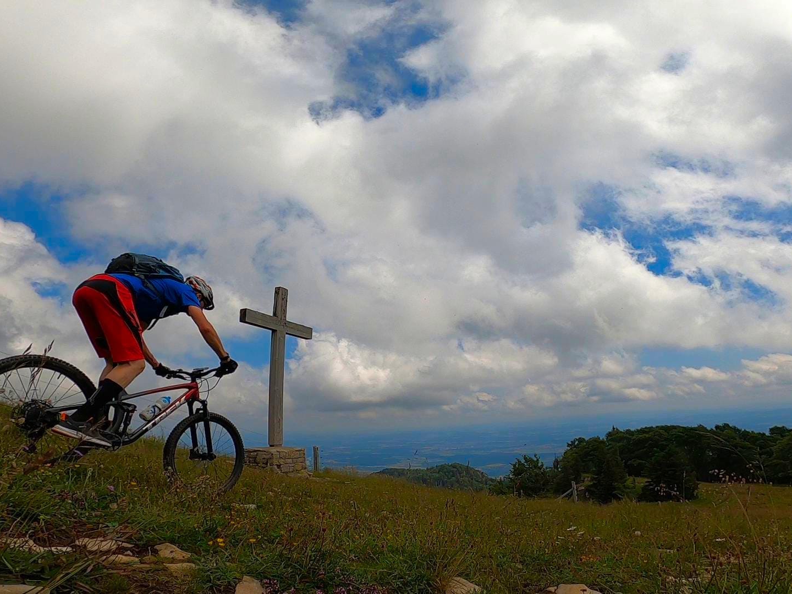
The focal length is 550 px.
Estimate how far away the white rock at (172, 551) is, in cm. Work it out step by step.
Opposite edges: (155, 545), (187, 561)
Actual size: about 22.1 cm
Size in pixels = sqrt((187 - 155)^2 + (561 - 545)^2) = 36 px
Distance from the camera = focal length * actual size / size in pixels = 550 * 22.1 / 36 = 337.6 cm
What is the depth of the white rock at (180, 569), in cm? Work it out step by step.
Opposite edges: (165, 567), (196, 567)
Actual size: about 18.0 cm
Size in pixels = 196 - 165 = 31 px
Distance from the camera = focal length * actual size / size in pixels = 550 * 18.0 / 31 = 319.4 cm
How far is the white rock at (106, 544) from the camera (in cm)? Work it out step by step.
Opposite edges: (73, 544), (132, 546)
Actual size: about 33.5 cm
Size in pixels = sqrt((132 - 73)^2 + (546 - 544)^2) = 59 px
Distance from the camera = focal length * actual size / size in pixels = 550 * 33.5 / 59 = 312.3 cm
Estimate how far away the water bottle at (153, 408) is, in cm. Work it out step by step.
Opposite edges: (141, 419), (171, 397)
Actual size: about 36.9 cm
Size in pixels = sqrt((171 - 141)^2 + (419 - 397)^2) = 37 px
Distance from the camera = focal length * actual size / size in pixels = 550 * 36.9 / 37 = 548.5 cm
